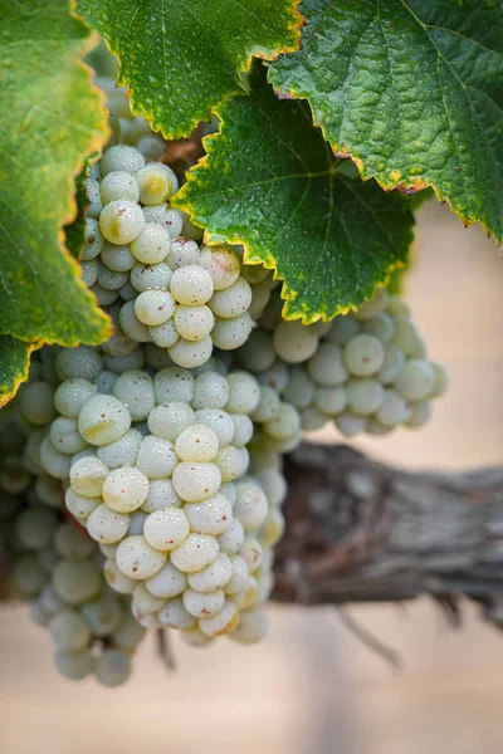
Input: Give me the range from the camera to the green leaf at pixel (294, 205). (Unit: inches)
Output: The estimated depth of the green leaf at pixel (294, 205) from the camera is 16.3 in.
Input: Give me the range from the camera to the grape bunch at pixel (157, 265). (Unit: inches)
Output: The estimated depth of the grape bunch at pixel (157, 265) from the camera is 15.6 in.
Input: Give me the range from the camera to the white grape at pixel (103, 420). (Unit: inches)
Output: The estimated depth of the white grape at pixel (103, 420) from the camera is 16.0 in.
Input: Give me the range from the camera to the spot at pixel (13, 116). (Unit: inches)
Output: The estimated depth of the spot at pixel (13, 116) from the camera is 14.0 in.
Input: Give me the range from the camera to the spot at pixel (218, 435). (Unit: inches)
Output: The estimated depth of the spot at pixel (218, 435) from the camera is 16.4 in.
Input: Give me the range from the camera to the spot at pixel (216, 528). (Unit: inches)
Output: The estimated depth of the spot at pixel (216, 528) from the camera is 16.0 in.
